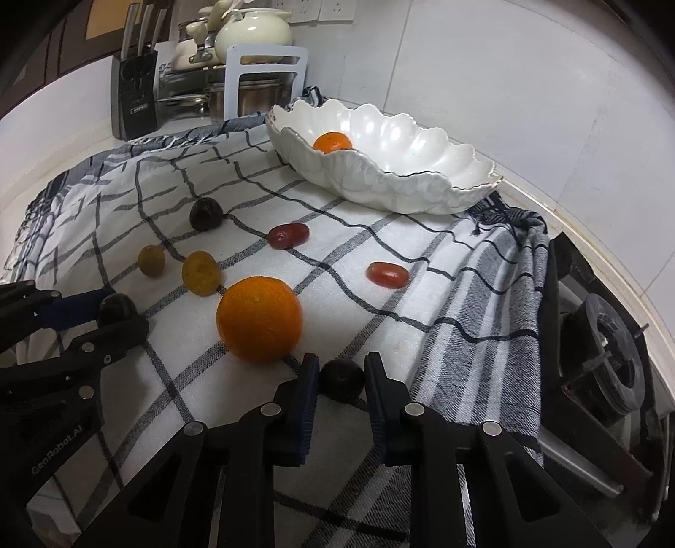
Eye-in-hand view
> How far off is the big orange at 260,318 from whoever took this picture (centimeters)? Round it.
11 cm.
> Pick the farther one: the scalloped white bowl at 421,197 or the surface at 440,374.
The scalloped white bowl at 421,197.
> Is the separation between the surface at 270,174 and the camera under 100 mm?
No.
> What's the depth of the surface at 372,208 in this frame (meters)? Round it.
0.24 m.
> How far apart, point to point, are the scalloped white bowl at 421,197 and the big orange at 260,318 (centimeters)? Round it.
16 cm.
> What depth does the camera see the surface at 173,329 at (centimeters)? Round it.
13 cm.
